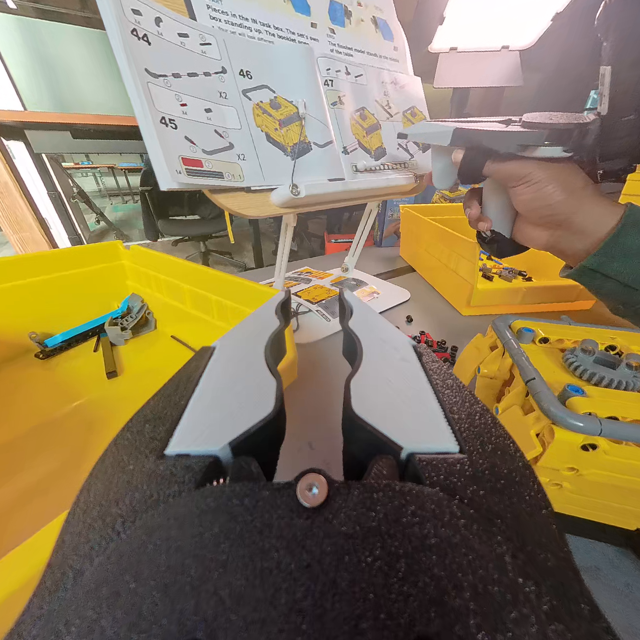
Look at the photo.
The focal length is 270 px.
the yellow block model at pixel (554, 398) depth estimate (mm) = 112
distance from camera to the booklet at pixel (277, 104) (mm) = 252
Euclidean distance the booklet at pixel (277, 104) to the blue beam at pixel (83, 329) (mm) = 320
